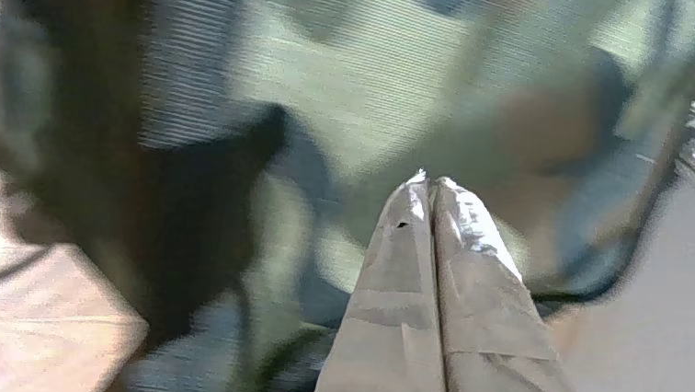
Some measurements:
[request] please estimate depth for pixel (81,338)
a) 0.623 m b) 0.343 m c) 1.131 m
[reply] b)
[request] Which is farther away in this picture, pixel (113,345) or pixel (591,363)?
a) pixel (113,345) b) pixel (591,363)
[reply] b)
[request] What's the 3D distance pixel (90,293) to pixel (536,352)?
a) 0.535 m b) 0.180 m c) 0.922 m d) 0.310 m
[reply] d)
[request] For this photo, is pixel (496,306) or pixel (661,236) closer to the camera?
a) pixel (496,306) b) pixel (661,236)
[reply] a)
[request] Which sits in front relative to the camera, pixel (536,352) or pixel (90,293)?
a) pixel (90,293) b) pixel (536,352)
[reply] b)
